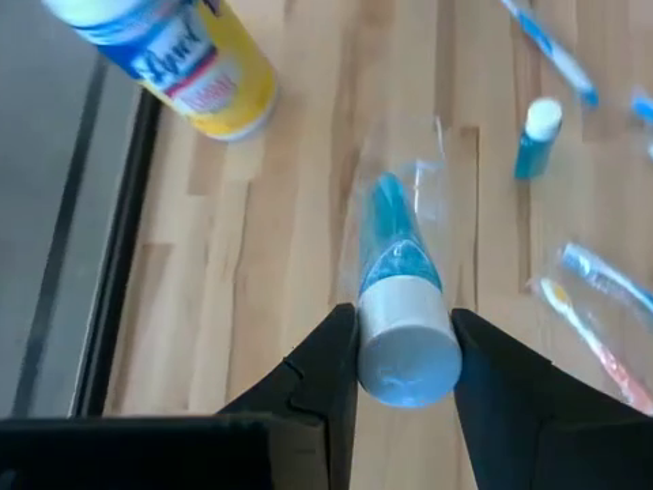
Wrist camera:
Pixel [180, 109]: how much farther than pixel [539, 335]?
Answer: 0.07 metres farther.
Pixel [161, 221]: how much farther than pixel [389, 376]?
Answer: 0.41 metres farther.
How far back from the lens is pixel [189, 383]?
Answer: 0.45 metres or so.
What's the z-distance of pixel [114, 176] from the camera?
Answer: About 0.52 metres.
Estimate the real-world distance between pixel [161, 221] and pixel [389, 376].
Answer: About 0.46 metres, straight-line.
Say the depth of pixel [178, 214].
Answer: Estimated at 0.49 metres.
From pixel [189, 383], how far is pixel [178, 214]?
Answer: It comes to 0.18 metres.
